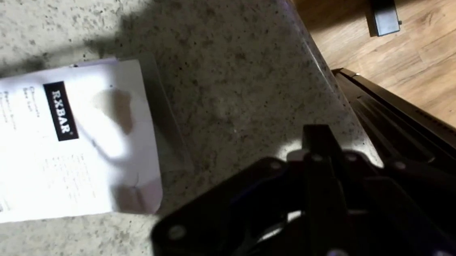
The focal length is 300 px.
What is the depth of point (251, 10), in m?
0.255
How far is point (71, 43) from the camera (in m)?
0.284
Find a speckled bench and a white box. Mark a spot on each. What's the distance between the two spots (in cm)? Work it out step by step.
Speckled bench: at (227, 98), depth: about 27.6 cm
White box: at (81, 175), depth: about 24.4 cm
Difference across the image: about 13.3 cm
Depth difference = 27.6 - 24.4 = 3.2 cm
Total distance = sqrt(difference across the image^2 + depth difference^2) = sqrt(13.3^2 + 3.2^2) = 13.7 cm
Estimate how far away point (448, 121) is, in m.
1.112
